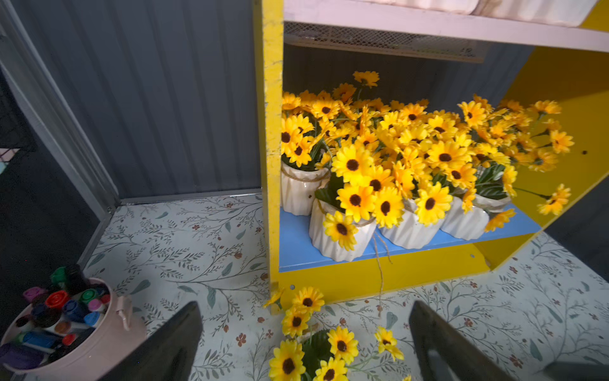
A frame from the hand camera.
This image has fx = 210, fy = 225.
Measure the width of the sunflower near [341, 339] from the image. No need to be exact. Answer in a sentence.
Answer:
The sunflower near [341, 339] has a width of 3 centimeters.
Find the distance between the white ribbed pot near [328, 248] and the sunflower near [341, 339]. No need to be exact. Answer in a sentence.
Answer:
A straight line from the white ribbed pot near [328, 248] to the sunflower near [341, 339] would be 10 centimeters long.
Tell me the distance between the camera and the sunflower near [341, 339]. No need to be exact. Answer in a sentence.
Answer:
As far as I can tell, the sunflower near [341, 339] is 25 centimeters from the camera.
